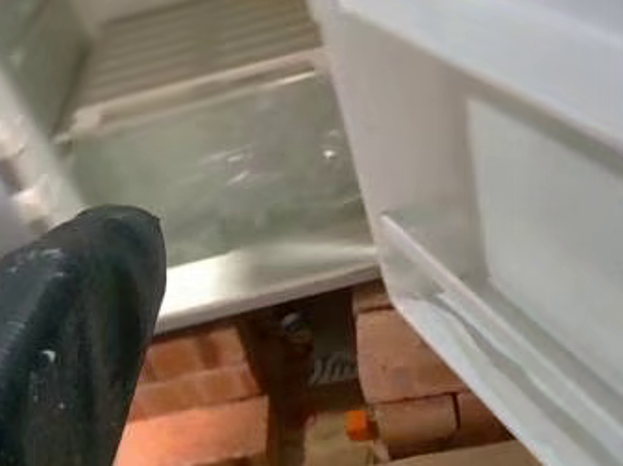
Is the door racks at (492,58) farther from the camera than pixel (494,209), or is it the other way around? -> Pixel (494,209)
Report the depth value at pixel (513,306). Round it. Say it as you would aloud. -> Sixty-seven centimetres
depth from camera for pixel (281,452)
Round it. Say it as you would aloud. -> One hundred centimetres
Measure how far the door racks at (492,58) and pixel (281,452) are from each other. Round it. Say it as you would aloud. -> Sixty-eight centimetres
